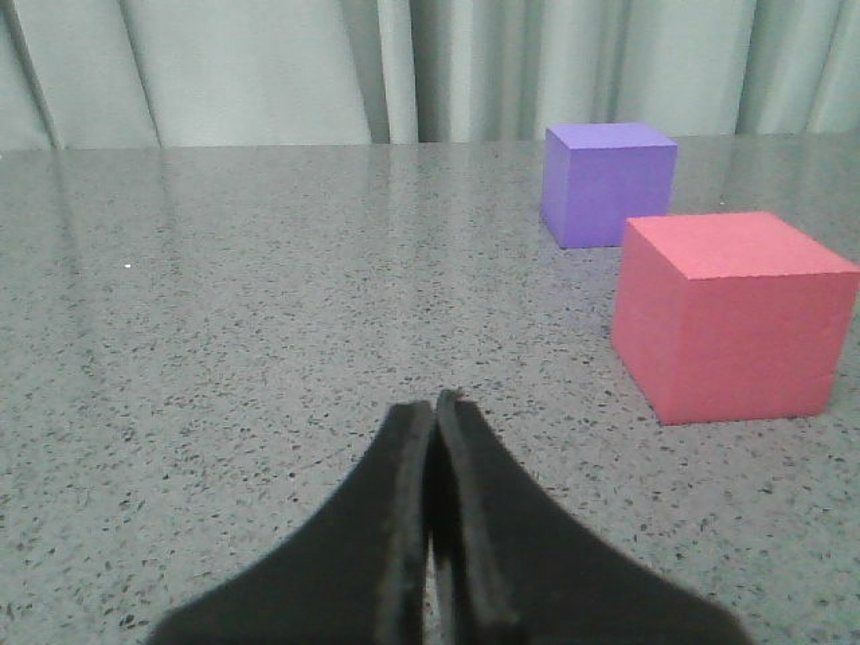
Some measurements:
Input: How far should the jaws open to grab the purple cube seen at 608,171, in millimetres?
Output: About 77 millimeters
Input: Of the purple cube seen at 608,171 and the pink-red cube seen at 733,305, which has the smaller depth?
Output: The pink-red cube
